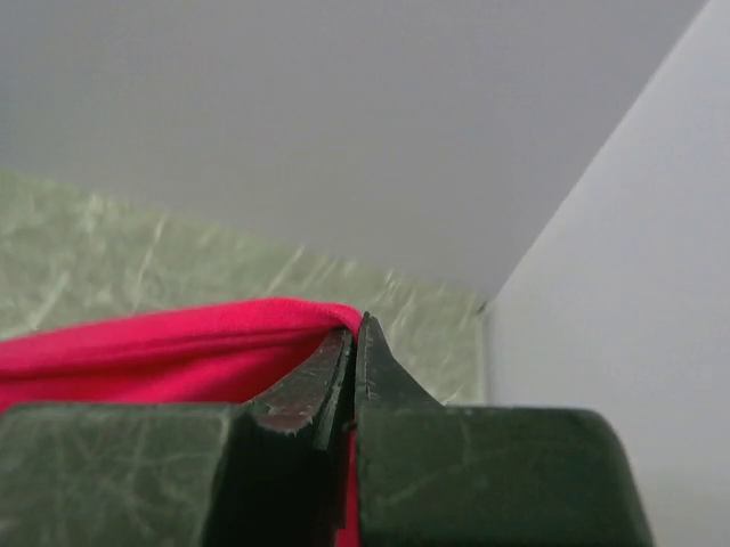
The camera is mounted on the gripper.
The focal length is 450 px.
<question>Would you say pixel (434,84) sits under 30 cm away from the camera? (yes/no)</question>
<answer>No</answer>
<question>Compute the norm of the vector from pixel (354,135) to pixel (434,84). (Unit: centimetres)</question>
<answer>13.0</answer>
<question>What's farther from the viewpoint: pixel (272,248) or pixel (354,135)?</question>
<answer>pixel (272,248)</answer>
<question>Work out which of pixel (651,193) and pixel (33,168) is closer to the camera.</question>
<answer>pixel (651,193)</answer>
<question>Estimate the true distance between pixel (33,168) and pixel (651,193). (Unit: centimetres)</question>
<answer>90.4</answer>
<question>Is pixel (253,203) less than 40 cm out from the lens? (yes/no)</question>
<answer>No</answer>
